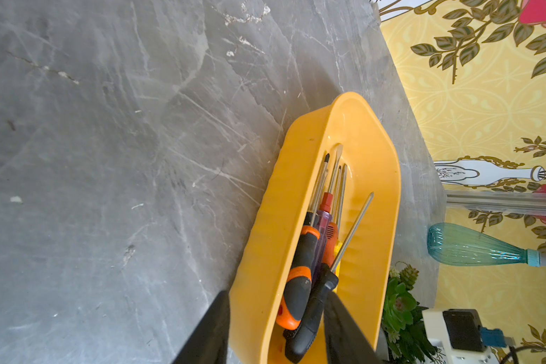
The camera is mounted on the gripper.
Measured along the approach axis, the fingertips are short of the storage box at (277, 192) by 11.2 centimetres.
